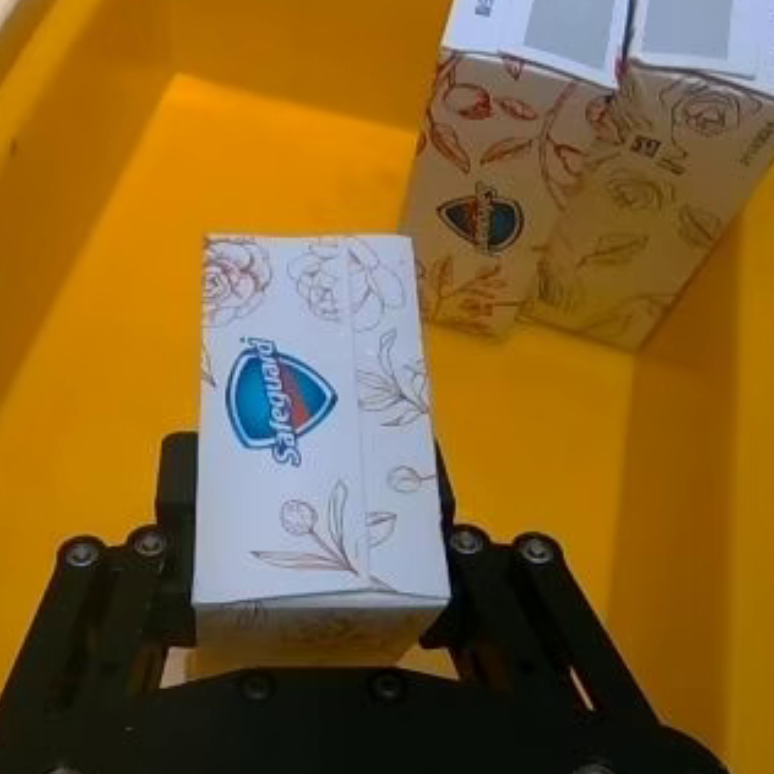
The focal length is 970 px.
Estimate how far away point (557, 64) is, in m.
0.186
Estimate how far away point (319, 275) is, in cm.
15.6
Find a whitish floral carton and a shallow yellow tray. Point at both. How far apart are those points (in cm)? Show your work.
Whitish floral carton: at (319, 503), depth ~ 14.1 cm
Shallow yellow tray: at (226, 69), depth ~ 31.3 cm
Difference in the image plane ~ 10.2 cm
Depth difference = 31.3 - 14.1 = 17.2 cm
Straight-line distance = sqrt(difference in the image plane**2 + depth difference**2) = sqrt(10.2**2 + 17.2**2) = 20.0 cm
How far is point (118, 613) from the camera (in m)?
0.138
